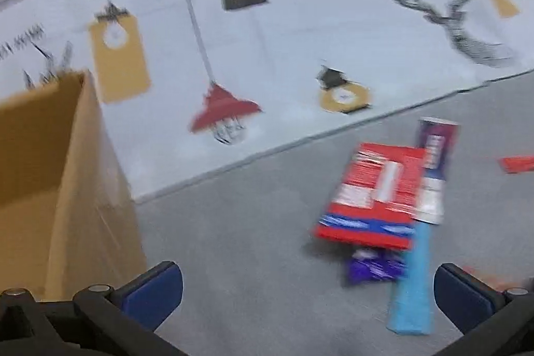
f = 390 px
Input: Which side of the image centre has room free of the purple wrapper, right or left?
Output: left
Input: To blur out the part of the cardboard box @ column 6, row 184 for privacy, which half of the image can stay sharp, right or left?
Output: right
